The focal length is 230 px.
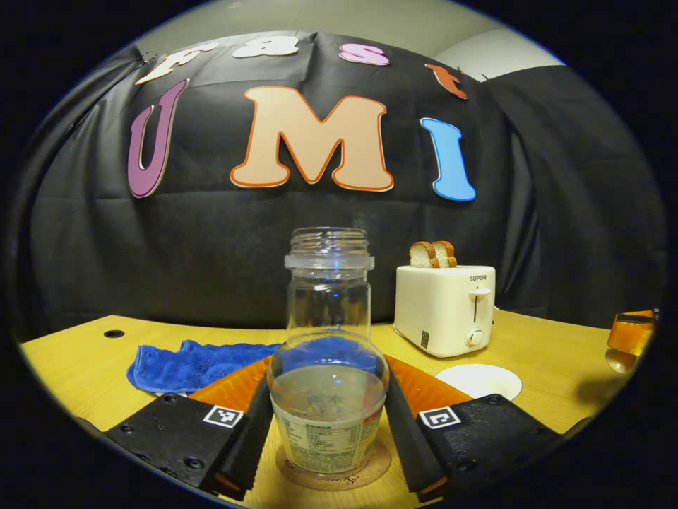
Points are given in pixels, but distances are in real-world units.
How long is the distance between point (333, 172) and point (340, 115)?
7.73 inches

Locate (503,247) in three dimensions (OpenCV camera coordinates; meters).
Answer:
(0.589, -0.033, 0.655)

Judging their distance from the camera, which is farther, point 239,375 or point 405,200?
point 405,200

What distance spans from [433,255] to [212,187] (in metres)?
0.491

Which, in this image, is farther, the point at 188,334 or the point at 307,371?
the point at 188,334

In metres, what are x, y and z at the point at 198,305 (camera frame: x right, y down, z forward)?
(-0.326, 0.133, 0.439)

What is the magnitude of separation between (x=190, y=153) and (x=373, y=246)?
0.517 meters

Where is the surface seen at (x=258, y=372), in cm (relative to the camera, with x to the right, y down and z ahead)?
(-4.6, 7.8, 10.9)

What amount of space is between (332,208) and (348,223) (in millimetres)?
51

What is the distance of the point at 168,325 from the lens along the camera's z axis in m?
0.425

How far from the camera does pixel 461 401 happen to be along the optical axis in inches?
2.78

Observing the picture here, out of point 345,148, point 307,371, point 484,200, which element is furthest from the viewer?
point 484,200

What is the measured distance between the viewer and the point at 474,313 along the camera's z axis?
13.30 inches

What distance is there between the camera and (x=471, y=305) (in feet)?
1.101

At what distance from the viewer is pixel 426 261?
1.347ft

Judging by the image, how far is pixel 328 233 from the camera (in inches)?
3.81

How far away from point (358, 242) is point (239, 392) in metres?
0.102

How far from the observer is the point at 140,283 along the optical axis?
39.0 centimetres

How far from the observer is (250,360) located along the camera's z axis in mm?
279

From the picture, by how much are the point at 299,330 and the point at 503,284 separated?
0.865m

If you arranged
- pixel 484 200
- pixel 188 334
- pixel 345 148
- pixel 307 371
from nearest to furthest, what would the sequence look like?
pixel 307 371
pixel 188 334
pixel 345 148
pixel 484 200

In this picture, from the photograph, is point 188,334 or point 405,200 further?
point 405,200

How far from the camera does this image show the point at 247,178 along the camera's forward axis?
43.8 centimetres
